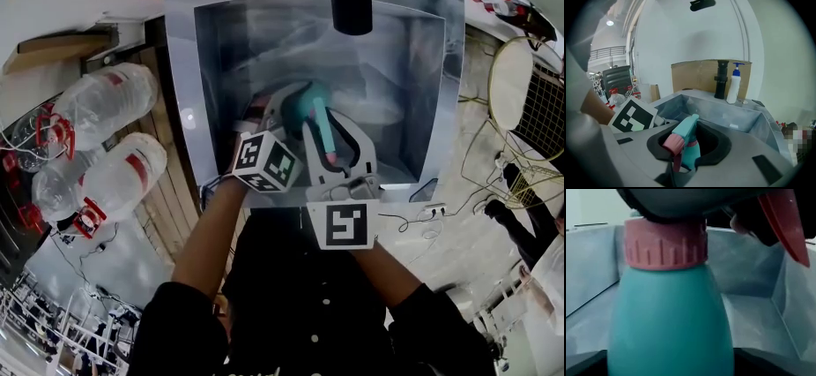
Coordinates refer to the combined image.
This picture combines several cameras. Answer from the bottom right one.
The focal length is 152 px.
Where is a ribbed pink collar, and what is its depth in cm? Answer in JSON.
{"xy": [664, 243], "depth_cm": 5.4}
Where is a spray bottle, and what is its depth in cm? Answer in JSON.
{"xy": [671, 352], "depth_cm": 5.4}
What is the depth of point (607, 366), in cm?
6.8
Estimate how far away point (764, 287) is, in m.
0.267
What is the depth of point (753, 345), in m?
0.172
